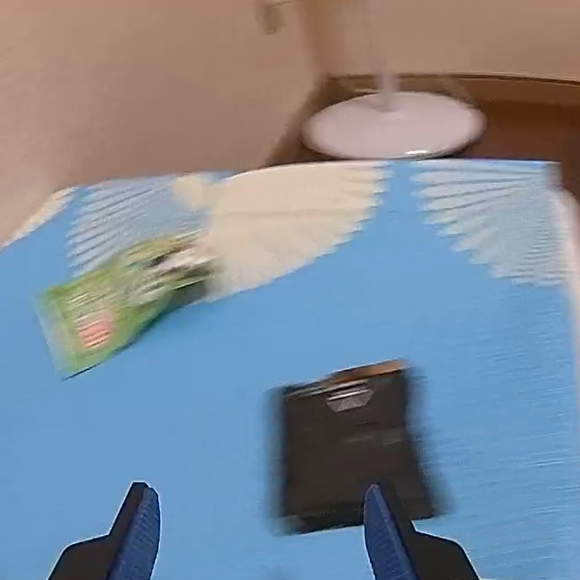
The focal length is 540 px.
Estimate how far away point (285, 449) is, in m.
0.250
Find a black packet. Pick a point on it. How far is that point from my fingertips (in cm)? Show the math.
Where the fingertips would meet: at (264, 515), depth ≈ 12.9 cm
Black packet: at (348, 439), depth ≈ 24.3 cm
Forward = object depth - fingertip depth = 24.3 - 12.9 = 11.4 cm
Right of the fingertips ≈ 3.9 cm
Down from the fingertips ≈ -0.3 cm
Total distance = sqrt(forward^2 + right^2 + down^2) = sqrt(11.4^2 + 3.9^2 + (-0.3)^2) = 12.1 cm
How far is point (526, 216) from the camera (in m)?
0.311
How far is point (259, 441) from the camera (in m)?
0.258
